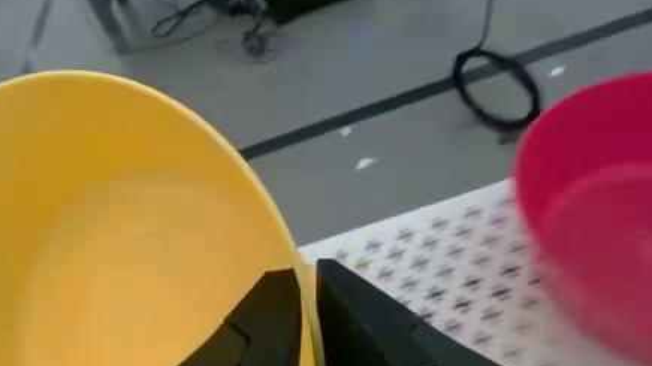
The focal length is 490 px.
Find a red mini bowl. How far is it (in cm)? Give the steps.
Location: (622, 165)
Edges: (622, 78), (622, 350)
Size in the image = 350 - 78 = 272 px
Actual size ~ 10.8 cm
Distance = focal length * actual size / size in the image = 490 * 10.8 / 272 = 19.5 cm
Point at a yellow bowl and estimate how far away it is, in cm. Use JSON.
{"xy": [75, 232], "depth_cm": 14.2}
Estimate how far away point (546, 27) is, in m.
1.748
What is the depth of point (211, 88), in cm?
212.7
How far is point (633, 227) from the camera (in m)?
0.199
